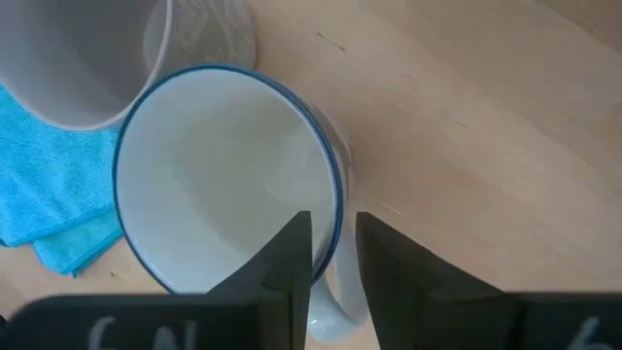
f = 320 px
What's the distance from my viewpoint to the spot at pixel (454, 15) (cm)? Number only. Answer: 16.7
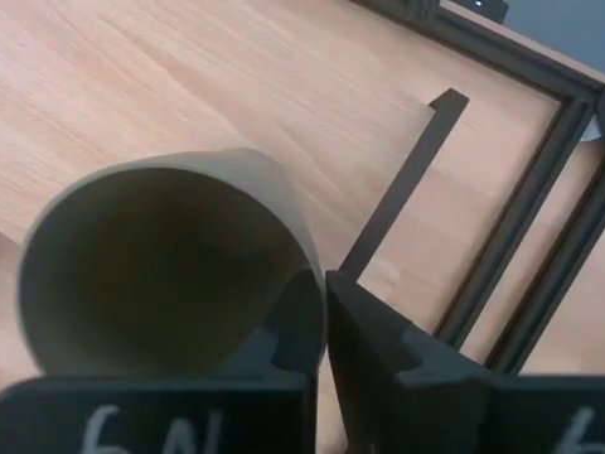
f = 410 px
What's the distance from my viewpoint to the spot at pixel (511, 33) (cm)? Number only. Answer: 35.7
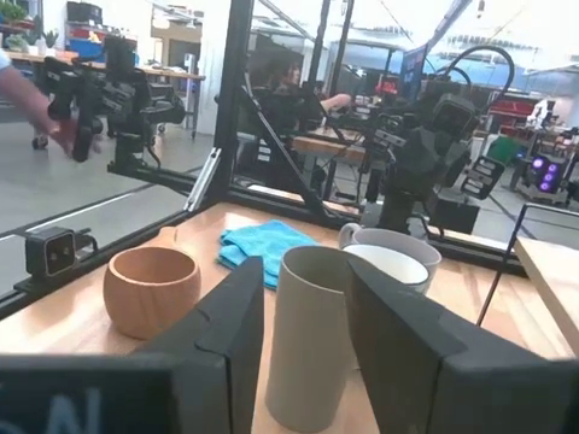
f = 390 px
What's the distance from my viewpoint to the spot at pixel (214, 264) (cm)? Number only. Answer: 53.5
